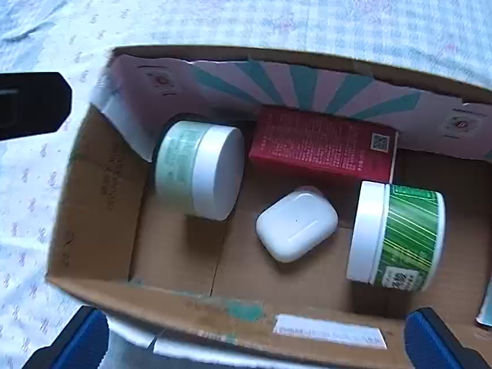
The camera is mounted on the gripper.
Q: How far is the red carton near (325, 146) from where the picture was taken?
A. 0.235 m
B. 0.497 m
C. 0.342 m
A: A
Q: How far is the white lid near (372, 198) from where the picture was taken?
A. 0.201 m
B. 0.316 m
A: A
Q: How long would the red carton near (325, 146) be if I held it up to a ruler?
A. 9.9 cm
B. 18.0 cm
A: A
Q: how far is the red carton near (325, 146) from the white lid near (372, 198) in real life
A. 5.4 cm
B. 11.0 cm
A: A
